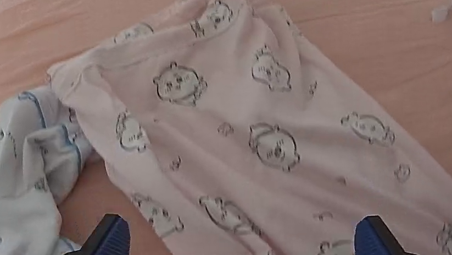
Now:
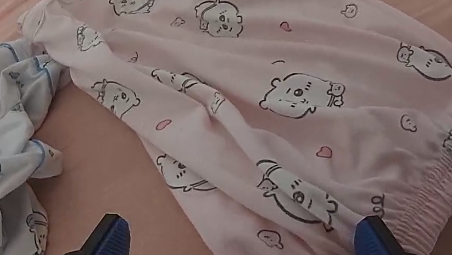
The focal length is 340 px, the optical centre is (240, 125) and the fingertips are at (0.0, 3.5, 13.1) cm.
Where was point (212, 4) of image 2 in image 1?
[269, 129]
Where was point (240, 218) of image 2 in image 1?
out of view
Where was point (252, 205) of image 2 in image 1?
out of view
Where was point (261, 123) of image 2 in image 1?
out of view
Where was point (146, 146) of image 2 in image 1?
out of view
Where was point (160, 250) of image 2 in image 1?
out of view
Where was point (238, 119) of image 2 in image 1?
out of view
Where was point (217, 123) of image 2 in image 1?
out of view
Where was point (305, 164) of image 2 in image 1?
out of view
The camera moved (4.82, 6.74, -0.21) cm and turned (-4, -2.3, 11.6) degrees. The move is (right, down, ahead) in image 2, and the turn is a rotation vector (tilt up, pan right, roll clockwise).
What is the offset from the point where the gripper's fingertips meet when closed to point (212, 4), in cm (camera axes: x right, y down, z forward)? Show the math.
Match in image 1: (269, 129)
Lens distortion: small
Without the rotation = (269, 129) rotated by (4, 2.3, -11.6) degrees = (281, 98)
Shift in y = 98 - 4 = 94 px
Pixels from centre = 98 - 125 = -27 px
Depth = (focal length * move down - pixels from centre * move ahead) / shift = (340 * 6.74 - (-27) * (-0.21)) / 94 = (2291.6 - 5.67) / 94 = 2285.93 / 94 = 24.3 cm
Right of the camera ≈ -2.1 cm
Down from the camera ≈ -9.1 cm
From the fingertips = (right, down, depth) - fingertips = (-2.1, -9.1, 24.3) - (0.0, 3.5, 13.1) = (-2.1, -12.6, 11.2) cm
Would closing now pinch that exact spot? no
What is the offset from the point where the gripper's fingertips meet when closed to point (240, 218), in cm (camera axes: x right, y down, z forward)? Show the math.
Match in image 1: out of view, so can't triangulate
Estimated depth ≈ 15.1 cm
Right of the camera = (x - centre x) * depth / focal length = (240 - 240) * 15.1 / 340 = 0.0 cm
Down from the camera = (y - centre y) * depth / focal length = (218 - 125) * 15.1 / 340 = 4.1 cm
From the fingertips = (right, down, depth) - fingertips = (0.0, 4.1, 15.1) - (0.0, 3.5, 13.1) = (0.0, 0.6, 2.0) cm
Would closing now pinch that exact spot? no
